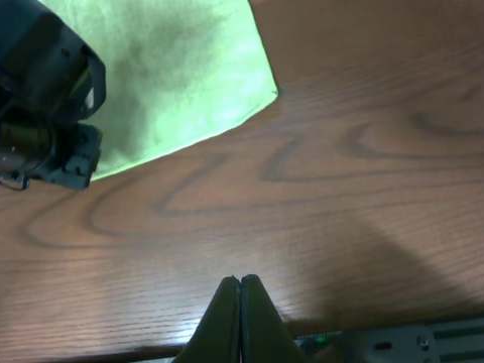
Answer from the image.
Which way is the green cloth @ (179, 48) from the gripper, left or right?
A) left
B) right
A)
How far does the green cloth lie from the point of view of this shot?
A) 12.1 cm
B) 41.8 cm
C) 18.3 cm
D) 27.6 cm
B)
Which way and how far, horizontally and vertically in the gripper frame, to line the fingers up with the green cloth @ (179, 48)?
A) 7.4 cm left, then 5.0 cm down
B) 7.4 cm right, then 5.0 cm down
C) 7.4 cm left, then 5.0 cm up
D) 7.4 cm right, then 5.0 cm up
C)
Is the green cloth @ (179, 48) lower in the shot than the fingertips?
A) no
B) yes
A)
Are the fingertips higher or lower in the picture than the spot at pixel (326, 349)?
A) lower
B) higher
B)
